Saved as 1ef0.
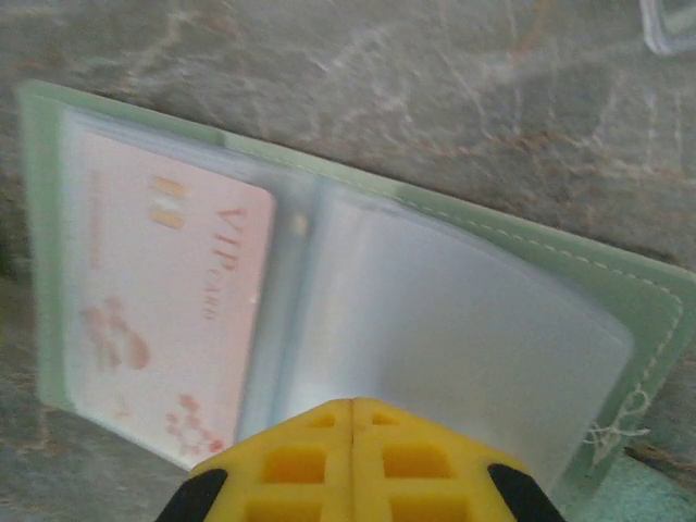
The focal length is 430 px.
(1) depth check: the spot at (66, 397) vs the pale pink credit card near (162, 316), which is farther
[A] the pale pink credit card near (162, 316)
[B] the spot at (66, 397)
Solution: [B]
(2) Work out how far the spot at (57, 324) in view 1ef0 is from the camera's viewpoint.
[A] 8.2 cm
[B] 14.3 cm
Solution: [B]
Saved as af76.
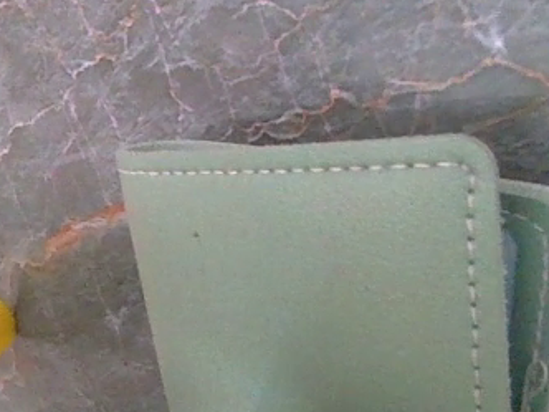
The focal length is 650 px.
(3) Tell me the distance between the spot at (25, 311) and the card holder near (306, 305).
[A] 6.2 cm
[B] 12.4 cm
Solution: [B]
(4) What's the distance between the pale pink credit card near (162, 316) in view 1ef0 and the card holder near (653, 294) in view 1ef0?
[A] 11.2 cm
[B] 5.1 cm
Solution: [A]
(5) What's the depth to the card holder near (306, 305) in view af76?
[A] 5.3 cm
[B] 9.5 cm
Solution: [B]
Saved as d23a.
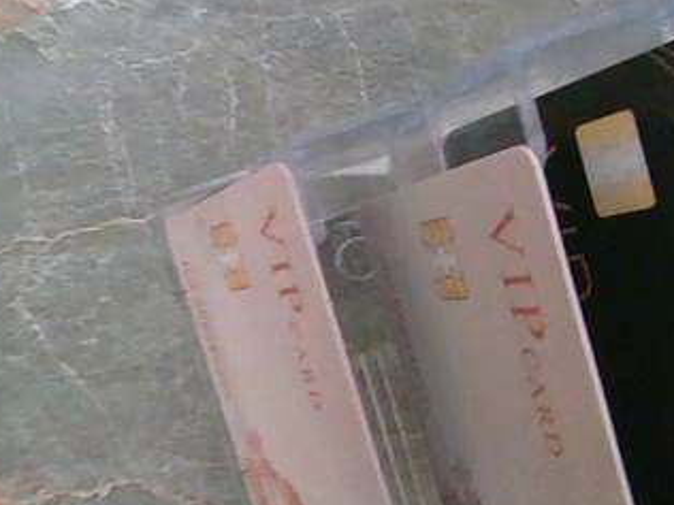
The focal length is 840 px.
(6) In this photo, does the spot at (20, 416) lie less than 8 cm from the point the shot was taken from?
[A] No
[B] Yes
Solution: [A]
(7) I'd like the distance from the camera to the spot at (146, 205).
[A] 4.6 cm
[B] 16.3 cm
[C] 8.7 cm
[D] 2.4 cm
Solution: [B]
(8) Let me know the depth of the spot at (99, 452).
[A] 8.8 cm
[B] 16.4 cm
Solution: [B]
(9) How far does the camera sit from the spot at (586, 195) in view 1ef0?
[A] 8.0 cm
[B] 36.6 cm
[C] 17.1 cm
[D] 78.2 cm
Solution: [A]
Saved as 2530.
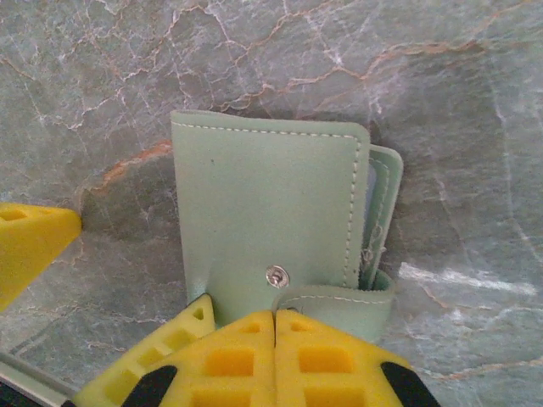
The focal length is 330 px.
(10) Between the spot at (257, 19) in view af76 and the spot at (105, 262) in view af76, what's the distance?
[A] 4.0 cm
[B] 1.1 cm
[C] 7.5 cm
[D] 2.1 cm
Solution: [C]
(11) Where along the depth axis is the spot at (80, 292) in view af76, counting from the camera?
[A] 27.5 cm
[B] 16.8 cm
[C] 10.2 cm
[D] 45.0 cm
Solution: [B]
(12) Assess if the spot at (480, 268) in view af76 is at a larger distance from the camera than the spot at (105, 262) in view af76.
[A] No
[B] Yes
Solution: [A]
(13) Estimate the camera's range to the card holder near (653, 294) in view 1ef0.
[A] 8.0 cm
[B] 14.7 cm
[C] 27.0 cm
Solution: [A]
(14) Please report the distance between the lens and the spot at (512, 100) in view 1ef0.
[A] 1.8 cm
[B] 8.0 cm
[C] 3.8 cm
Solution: [B]
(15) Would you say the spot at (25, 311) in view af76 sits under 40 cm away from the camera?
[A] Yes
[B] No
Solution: [A]
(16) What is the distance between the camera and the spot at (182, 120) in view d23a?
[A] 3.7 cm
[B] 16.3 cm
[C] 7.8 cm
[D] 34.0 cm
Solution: [B]
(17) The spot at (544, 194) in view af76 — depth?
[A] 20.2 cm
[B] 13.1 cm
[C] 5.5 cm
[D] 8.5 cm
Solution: [D]
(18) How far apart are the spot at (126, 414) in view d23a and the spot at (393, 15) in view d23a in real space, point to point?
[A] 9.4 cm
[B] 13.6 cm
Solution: [A]
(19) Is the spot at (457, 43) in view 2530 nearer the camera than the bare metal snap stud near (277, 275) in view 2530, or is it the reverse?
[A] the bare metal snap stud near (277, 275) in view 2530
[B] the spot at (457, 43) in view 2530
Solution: [B]
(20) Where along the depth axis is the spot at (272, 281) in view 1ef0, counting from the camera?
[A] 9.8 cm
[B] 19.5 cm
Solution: [A]
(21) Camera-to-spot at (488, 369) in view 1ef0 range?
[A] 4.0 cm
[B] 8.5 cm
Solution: [B]
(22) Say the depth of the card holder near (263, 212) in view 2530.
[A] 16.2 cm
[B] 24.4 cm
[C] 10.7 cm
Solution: [C]
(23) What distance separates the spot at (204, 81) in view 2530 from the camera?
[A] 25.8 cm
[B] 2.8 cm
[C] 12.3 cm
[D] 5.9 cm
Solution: [C]
